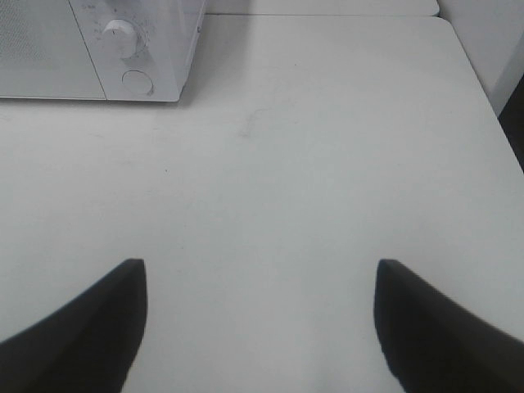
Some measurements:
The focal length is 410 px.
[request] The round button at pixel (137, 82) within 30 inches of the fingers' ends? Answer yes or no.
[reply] Yes
